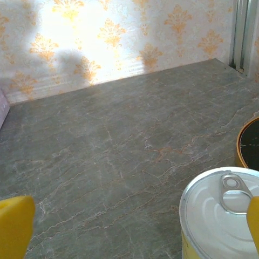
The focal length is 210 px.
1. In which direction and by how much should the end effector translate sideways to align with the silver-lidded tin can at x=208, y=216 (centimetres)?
Probably 4.1 cm to the right.
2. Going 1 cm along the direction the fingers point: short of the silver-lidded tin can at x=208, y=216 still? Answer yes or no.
yes
